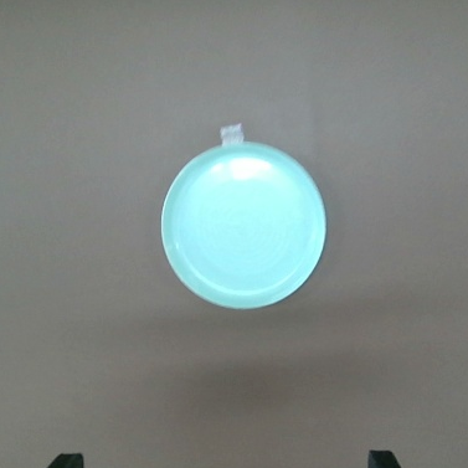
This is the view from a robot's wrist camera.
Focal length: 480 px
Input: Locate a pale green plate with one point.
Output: (245, 229)
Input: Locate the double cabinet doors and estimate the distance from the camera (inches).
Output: no double cabinet doors in view
